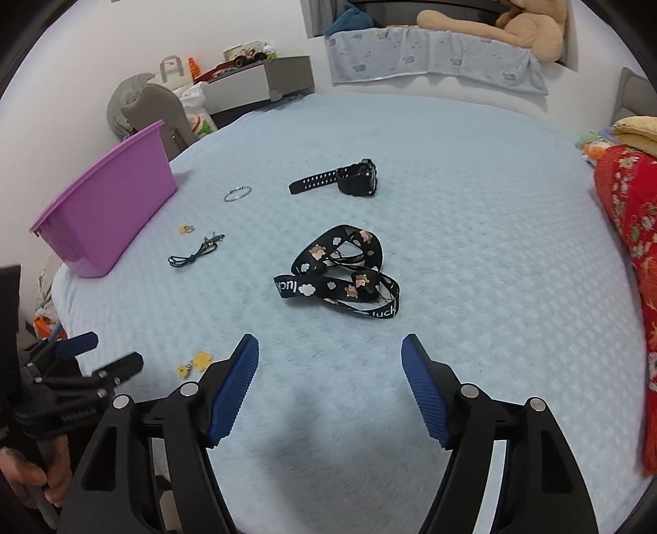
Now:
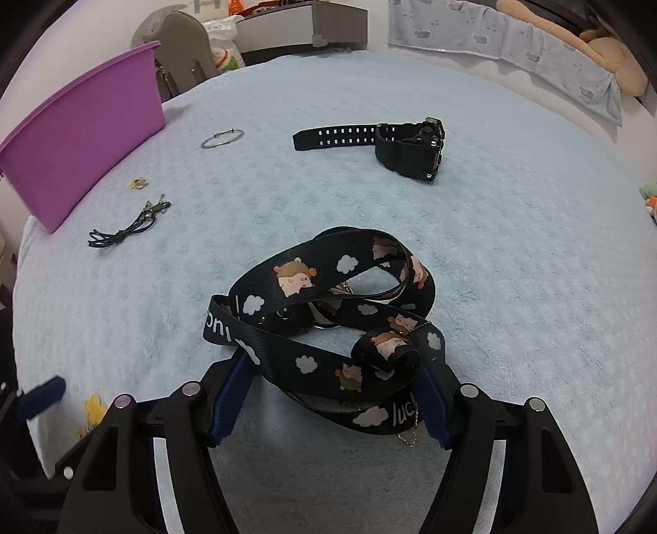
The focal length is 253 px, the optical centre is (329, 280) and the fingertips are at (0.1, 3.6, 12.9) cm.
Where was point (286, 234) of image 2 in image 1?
[302, 236]
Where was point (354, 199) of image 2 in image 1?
[332, 214]
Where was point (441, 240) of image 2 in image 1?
[379, 221]
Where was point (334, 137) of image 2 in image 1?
[312, 182]
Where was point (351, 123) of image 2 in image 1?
[320, 171]
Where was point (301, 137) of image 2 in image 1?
[293, 186]
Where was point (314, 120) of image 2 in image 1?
[295, 172]
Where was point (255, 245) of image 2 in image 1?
[288, 244]
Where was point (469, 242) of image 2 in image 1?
[395, 219]
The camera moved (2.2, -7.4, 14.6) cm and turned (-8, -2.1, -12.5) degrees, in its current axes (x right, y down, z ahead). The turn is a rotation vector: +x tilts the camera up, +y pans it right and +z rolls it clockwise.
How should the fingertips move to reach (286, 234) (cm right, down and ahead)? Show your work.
Same point in image 1: (302, 236)
Lens distortion: small
Corrected for the turn = (302, 236) rotated by (8, 2.1, 12.5) degrees = (325, 195)
Parallax in x = 325 - 286 = 39 px
Pixels from centre = 325 - 329 = -4 px
Depth = (focal length · move right - pixels from centre · move ahead) / parallax = (253 · 2.2 - (-4) · 14.6) / 39 = (556.6 - (-58.4)) / 39 = 615 / 39 = 15.8 cm
Right of the camera ≈ -2.8 cm
Down from the camera ≈ -3.0 cm
From the fingertips = (right, down, depth) - fingertips = (-2.8, -3.0, 15.8) - (0.1, 3.6, 12.9) = (-2.9, -6.6, 2.9) cm
Between the fingers? no
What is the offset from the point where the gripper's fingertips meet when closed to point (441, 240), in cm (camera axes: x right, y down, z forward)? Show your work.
Same point in image 1: (379, 221)
Lens distortion: small
Corrected for the turn = (379, 221) rotated by (8, 2.1, 12.5) degrees = (407, 196)
Parallax in y = 196 - 240 = -44 px
Pixels from centre = 196 - 280 = -84 px
Depth = (focal length · move down - pixels from centre · move ahead) / parallax = (253 · (-7.4) - (-84) · 14.6) / (-44) = (-1872.2 - (-1226.4)) / (-44) = -645.8 / (-44) = 14.7 cm
Right of the camera ≈ 7.0 cm
Down from the camera ≈ -2.5 cm
From the fingertips = (right, down, depth) - fingertips = (7.0, -2.5, 14.7) - (0.1, 3.6, 12.9) = (6.9, -6.1, 1.8) cm
Between the fingers? no
